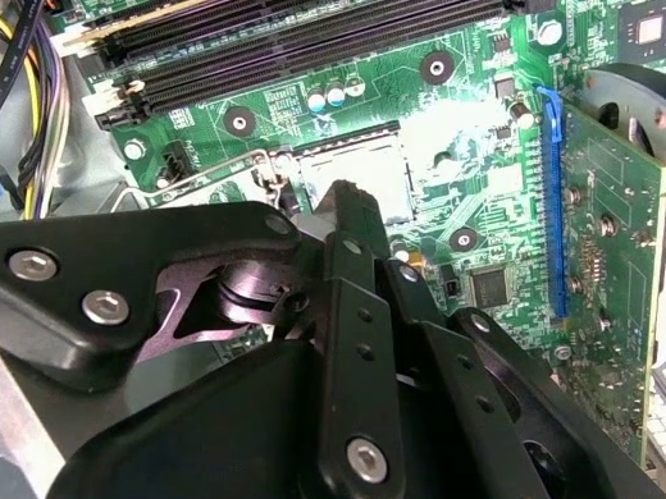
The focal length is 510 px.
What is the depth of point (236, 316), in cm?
11.2
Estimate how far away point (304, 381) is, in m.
0.08
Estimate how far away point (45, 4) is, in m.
0.16
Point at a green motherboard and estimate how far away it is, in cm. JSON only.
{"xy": [427, 119], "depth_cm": 19.1}
